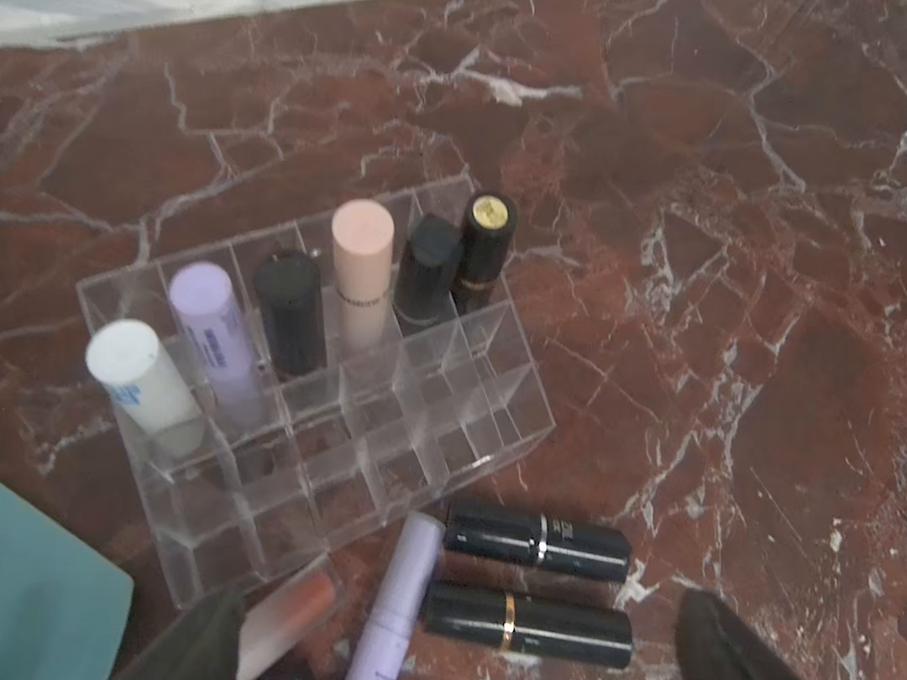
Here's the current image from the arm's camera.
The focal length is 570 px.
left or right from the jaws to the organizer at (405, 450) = left
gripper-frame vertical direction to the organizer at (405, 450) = down
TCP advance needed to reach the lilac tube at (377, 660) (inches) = 2.4
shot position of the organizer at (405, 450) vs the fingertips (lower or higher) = higher
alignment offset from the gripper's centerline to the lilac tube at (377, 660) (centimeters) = left: 2.7, then down: 10.6
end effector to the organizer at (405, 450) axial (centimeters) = 13.0
